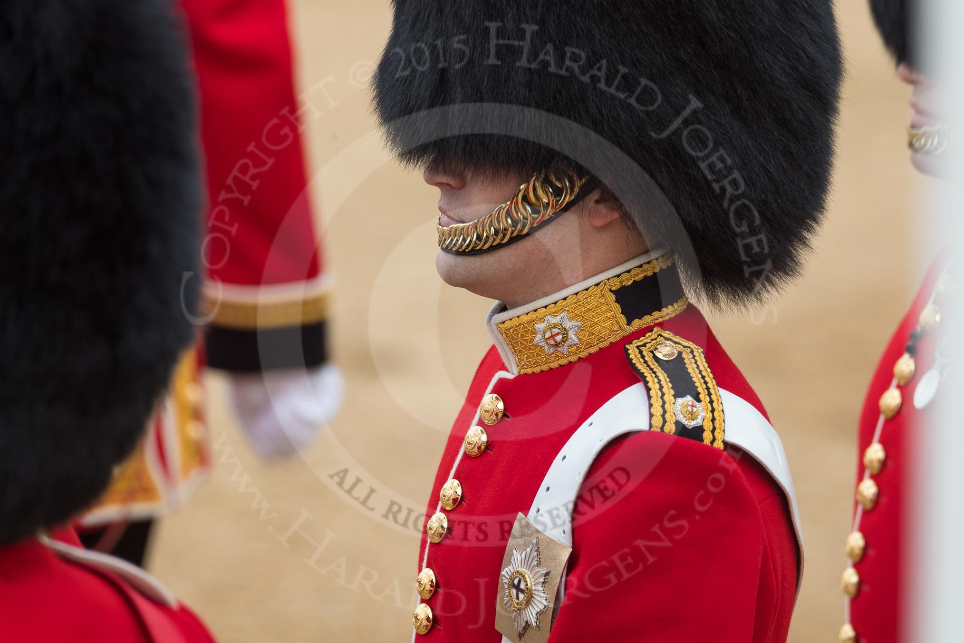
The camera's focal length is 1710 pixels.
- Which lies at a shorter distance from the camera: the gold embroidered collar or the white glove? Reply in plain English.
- The closer one is the gold embroidered collar.
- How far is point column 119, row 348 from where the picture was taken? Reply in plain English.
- 103.7 cm.
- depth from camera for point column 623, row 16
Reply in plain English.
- The depth is 115.3 cm.
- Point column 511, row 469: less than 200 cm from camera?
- Yes
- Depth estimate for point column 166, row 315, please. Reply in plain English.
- The camera is 106.6 cm from point column 166, row 315.
